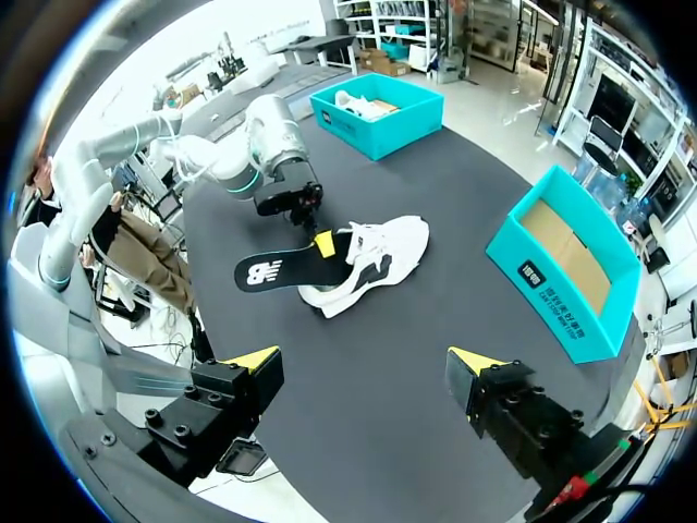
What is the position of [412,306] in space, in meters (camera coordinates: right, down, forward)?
(0.091, 0.077, 0.442)

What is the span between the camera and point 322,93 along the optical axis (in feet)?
2.156

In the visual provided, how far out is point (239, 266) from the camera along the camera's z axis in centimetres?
32.0

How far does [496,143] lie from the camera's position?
169.7 cm

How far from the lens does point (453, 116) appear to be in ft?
6.320

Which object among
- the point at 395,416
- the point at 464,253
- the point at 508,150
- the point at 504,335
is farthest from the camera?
the point at 508,150

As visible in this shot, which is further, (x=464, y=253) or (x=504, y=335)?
(x=464, y=253)

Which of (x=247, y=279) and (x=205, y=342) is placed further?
(x=205, y=342)

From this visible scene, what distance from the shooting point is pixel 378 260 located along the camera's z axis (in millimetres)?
412

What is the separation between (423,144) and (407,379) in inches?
25.87

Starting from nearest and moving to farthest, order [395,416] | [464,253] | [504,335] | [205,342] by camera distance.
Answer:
[395,416], [504,335], [464,253], [205,342]

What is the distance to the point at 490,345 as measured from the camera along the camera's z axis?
38.7 cm

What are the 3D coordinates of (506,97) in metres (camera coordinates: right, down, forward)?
(2.033, -2.460, 2.131)

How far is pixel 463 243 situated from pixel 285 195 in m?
0.381

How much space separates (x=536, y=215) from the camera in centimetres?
47.8

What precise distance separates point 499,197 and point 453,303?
12.99 inches

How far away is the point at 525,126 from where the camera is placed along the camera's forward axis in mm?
1804

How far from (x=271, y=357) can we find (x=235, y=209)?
2.276 feet

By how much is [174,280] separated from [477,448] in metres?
1.774

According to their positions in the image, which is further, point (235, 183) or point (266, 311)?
point (266, 311)

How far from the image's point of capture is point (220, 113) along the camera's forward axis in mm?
1141

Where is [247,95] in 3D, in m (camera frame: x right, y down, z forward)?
(-0.902, -1.317, 1.197)

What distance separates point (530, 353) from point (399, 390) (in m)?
0.288
